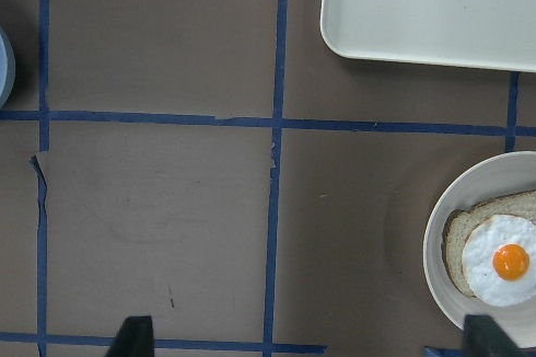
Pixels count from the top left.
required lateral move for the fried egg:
right
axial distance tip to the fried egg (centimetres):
33.0
